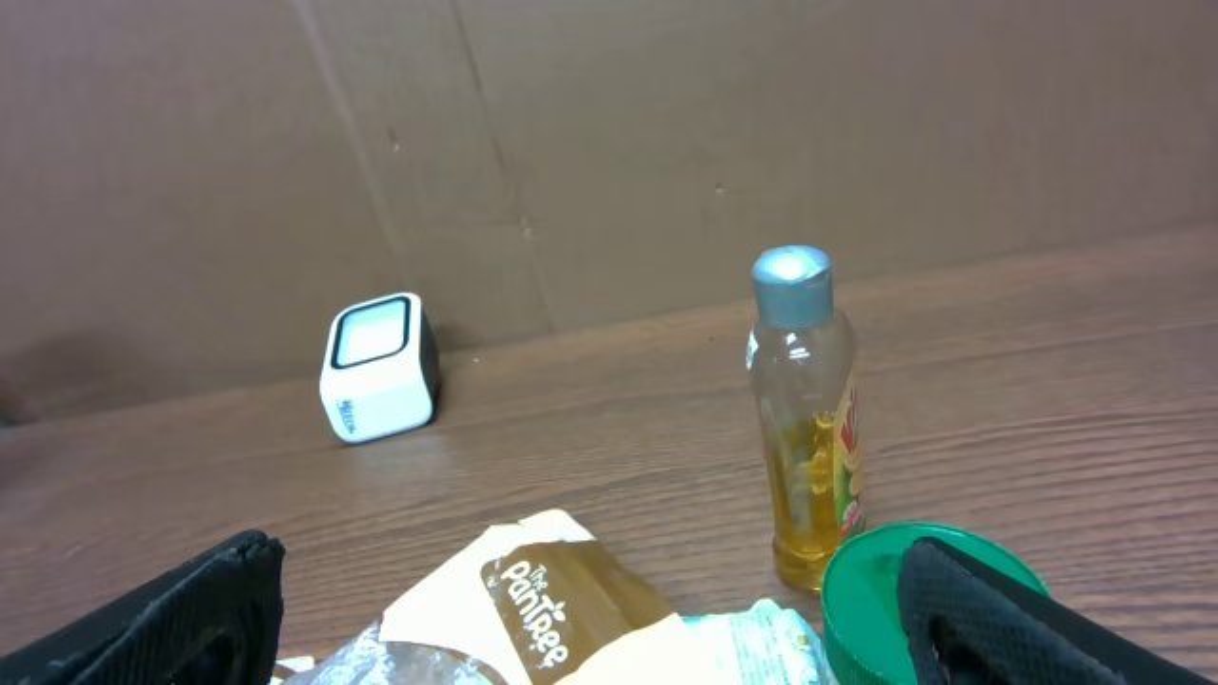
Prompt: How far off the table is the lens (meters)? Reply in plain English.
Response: The camera is 0.255 m above the table.

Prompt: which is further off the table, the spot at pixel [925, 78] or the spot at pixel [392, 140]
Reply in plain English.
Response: The one that's higher is the spot at pixel [392, 140].

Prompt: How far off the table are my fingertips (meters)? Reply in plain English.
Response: The tool tip's height over the table is 0.184 m.

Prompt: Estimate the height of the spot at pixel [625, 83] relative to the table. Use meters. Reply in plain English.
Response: Relative to the table, the height of the spot at pixel [625, 83] is 0.222 m.

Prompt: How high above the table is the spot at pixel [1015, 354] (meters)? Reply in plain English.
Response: Measured up from the table, the spot at pixel [1015, 354] is at 0.000 m.

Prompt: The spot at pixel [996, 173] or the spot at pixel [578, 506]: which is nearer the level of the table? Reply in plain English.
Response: The one that's lower is the spot at pixel [578, 506].

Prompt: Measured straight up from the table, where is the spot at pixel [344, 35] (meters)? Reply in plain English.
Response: The spot at pixel [344, 35] is 0.320 m above the table.

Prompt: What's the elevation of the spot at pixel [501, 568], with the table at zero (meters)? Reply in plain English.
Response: Measured up from the table, the spot at pixel [501, 568] is at 0.051 m.

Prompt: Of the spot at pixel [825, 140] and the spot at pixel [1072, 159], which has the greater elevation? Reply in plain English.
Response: Of the spot at pixel [825, 140] and the spot at pixel [1072, 159], the spot at pixel [825, 140] is higher.

